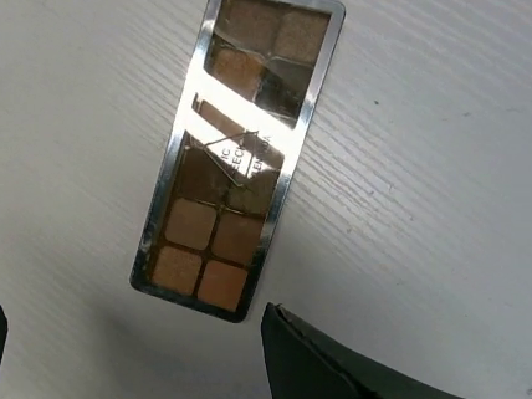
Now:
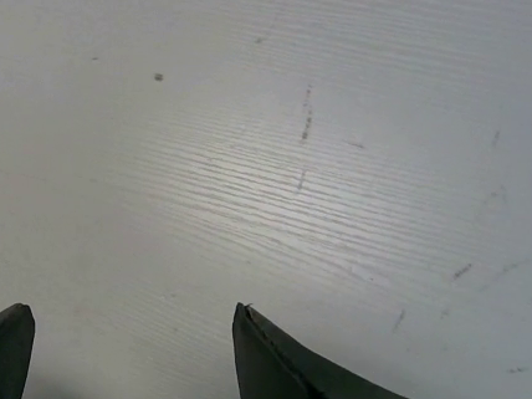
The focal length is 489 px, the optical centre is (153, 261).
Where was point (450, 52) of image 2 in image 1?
out of view
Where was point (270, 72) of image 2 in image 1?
out of view
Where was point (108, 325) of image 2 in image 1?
out of view
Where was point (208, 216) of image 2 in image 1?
out of view
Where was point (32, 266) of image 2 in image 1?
out of view
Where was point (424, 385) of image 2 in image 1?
out of view
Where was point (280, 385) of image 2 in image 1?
on the gripper
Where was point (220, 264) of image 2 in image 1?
out of view
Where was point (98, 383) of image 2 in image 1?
out of view
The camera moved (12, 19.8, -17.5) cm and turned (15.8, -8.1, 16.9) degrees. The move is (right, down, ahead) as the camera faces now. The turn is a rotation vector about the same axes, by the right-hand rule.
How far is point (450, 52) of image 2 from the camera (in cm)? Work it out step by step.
In image 1: out of view, so can't triangulate
Estimated depth ~ 28.5 cm
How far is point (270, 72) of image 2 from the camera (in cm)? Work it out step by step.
In image 1: out of view, so can't triangulate
Estimated depth ~ 32.2 cm
